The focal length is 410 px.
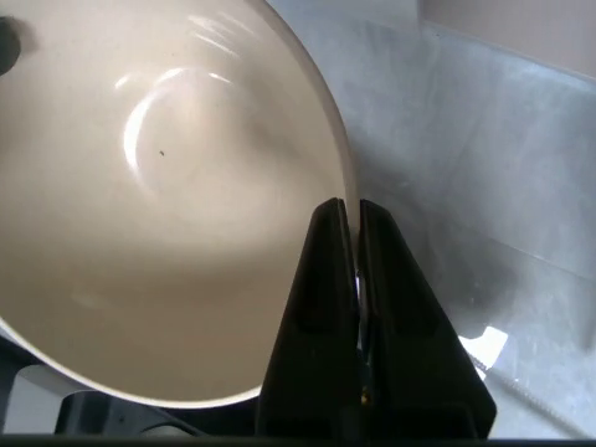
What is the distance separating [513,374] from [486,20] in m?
0.574

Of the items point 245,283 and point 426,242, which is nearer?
point 245,283

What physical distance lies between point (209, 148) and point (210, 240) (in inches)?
1.63

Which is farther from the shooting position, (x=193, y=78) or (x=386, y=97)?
(x=386, y=97)

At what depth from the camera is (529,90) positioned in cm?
58.8

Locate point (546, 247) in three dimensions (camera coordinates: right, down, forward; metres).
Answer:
(0.395, 0.038, 0.620)

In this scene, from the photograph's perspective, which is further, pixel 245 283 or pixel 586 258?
pixel 586 258

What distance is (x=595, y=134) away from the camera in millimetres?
570

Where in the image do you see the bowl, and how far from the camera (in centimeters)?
(138, 186), 19.4 centimeters

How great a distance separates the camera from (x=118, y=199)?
0.635 ft

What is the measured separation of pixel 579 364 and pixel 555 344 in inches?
1.90

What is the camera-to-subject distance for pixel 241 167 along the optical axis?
0.176 m

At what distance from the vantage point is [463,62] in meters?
0.609

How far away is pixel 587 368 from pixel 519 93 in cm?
45.8

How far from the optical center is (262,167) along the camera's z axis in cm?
17.1

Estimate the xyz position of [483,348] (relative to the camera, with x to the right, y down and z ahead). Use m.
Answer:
(0.325, 0.218, 0.691)

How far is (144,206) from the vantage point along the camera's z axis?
0.194m

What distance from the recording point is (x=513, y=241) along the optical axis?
0.635m
